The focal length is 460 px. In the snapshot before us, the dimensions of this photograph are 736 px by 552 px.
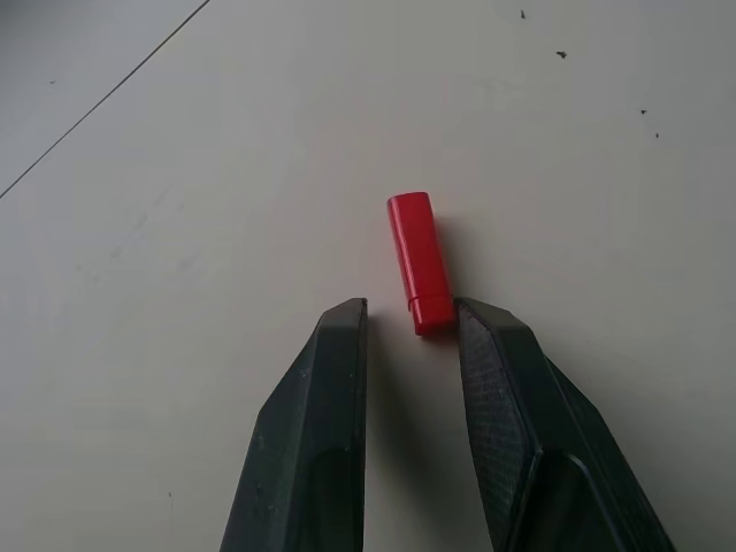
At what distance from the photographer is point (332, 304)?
10.6cm

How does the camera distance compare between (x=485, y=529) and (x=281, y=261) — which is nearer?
(x=485, y=529)

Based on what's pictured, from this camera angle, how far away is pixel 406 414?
95 millimetres

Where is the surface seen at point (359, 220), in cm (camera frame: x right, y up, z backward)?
(-0.2, 1.4, -11.3)

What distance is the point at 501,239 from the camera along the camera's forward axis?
108 millimetres

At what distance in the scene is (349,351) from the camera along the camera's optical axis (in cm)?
7.2

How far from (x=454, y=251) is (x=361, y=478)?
6.0 cm

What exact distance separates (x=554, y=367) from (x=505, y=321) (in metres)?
0.012

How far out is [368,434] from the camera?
9.4 cm

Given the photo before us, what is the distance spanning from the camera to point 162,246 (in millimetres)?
120

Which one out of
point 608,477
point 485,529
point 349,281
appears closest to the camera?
point 608,477

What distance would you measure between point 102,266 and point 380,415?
8.5cm

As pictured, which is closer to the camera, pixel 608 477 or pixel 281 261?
pixel 608 477

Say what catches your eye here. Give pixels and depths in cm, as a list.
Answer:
- cap (420, 263): 9.8 cm

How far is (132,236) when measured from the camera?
0.123 m

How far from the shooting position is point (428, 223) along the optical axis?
100 mm

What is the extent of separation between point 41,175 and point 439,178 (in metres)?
0.119

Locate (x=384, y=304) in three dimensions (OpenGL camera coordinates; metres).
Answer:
(0.004, -0.006, -0.105)
